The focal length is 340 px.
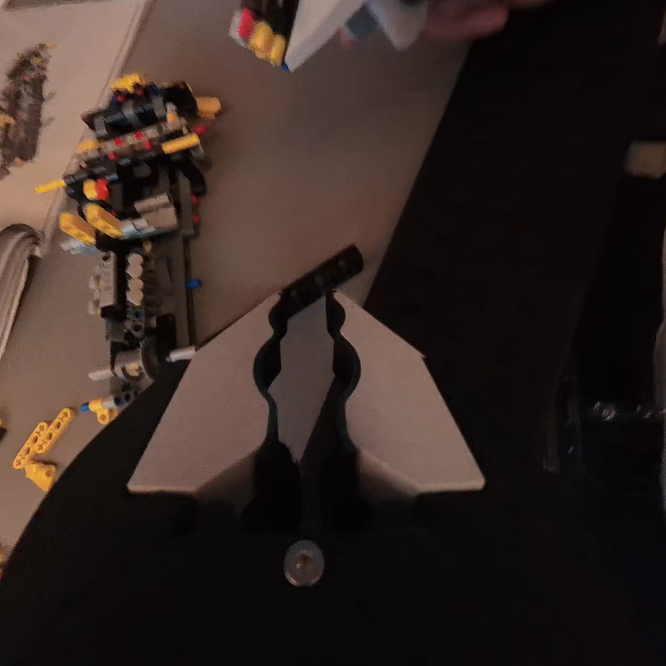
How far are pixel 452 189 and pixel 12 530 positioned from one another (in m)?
0.330

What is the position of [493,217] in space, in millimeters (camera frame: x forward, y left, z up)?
(186, -83, 62)

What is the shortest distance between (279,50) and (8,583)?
6.85 inches

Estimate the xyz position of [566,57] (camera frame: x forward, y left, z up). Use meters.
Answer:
(0.203, -0.134, 0.160)

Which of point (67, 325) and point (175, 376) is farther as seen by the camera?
point (67, 325)

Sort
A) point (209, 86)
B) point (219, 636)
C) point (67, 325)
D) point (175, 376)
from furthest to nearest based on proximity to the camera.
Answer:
point (209, 86)
point (67, 325)
point (175, 376)
point (219, 636)

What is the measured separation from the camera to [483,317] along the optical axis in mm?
173

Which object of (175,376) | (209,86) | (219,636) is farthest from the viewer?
(209,86)

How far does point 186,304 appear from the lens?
0.210m

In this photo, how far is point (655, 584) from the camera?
19.2cm

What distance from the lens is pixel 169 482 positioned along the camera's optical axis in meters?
0.063

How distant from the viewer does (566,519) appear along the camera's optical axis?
62 millimetres

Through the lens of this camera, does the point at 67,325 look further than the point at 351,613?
Yes

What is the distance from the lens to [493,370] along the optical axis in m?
0.167

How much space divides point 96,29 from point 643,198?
47.9 cm

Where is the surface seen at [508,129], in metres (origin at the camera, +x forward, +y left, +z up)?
(0.197, -0.098, 0.115)

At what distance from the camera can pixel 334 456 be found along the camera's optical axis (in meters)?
0.168

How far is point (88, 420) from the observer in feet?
0.694

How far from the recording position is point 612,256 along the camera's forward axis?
0.231 metres

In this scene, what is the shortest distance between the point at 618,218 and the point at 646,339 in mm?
87

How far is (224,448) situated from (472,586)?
4.7cm

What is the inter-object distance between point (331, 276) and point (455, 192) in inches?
3.24

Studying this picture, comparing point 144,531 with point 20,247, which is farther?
point 20,247
